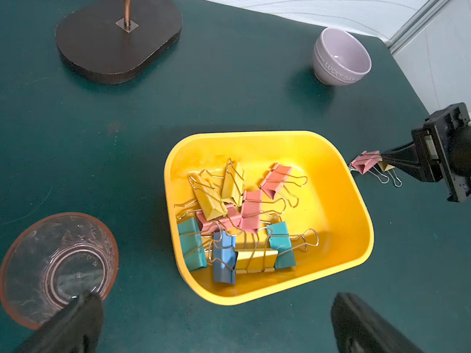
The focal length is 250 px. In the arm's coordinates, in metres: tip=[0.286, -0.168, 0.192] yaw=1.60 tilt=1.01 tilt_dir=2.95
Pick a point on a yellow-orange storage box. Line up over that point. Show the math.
Yellow-orange storage box: pixel (337, 220)
Going straight down, the gripper lands at: (159, 310)
Error right in the picture ≈ 0.225 m
Error up in the picture ≈ 0.099 m
Picture right, in the arm's axes = (cos(yaw), sin(yaw)) = (cos(1.60), sin(1.60)) = (-0.029, 1.000)
Picture up, in the arm's axes = (-sin(yaw), cos(yaw)) = (-1.000, -0.029)
Move = error right · picture right + error up · picture up = 0.225 · (-0.029, 1.000) + 0.099 · (-1.000, -0.029) = (-0.106, 0.222) m
Goal = tip + move = (0.286, -0.168) + (-0.106, 0.222) = (0.180, 0.054) m
Distance to move = √((-0.106)² + 0.222²) = 0.246 m
Lined up before moving (within 0.02 m)? 0.246 ≥ 0.02, so no
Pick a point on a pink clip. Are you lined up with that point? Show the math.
Pink clip: pixel (364, 162)
Going straight down, the gripper lands at: (159, 310)
Error right in the picture ≈ 0.315 m
Error up in the picture ≈ 0.203 m
Picture right, in the arm's axes = (cos(yaw), sin(yaw)) = (cos(1.60), sin(1.60)) = (-0.029, 1.000)
Picture up, in the arm's axes = (-sin(yaw), cos(yaw)) = (-1.000, -0.029)
Move = error right · picture right + error up · picture up = 0.315 · (-0.029, 1.000) + 0.203 · (-1.000, -0.029) = (-0.212, 0.309) m
Goal = tip + move = (0.286, -0.168) + (-0.212, 0.309) = (0.074, 0.141) m
Distance to move = √((-0.212)² + 0.309²) = 0.375 m
Lined up (within 0.02 m)? 0.375 ≥ 0.02, so no
